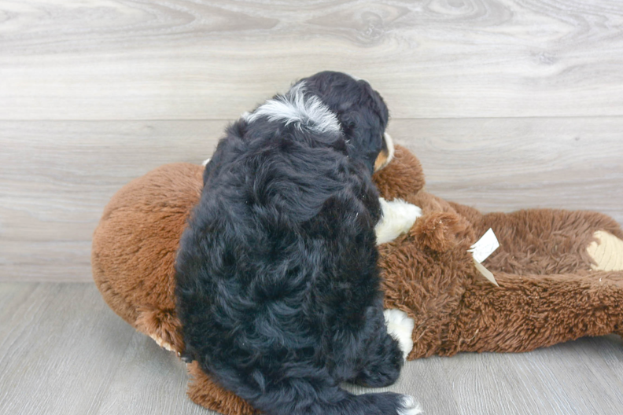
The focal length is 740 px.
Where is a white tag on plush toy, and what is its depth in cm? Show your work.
Position in the image: (484, 253)
Endpoints: (484, 277), (488, 229)
Size in the image = √((488 - 484)² + (277 - 229)²) = 48 px
Real size ≈ 4.2 cm
Distance from the camera = focal length · real size / size in the image = 740 · 4.2 / 48 = 64.8 cm
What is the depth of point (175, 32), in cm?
71.1
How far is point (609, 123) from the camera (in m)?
0.732
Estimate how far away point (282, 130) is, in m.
0.542
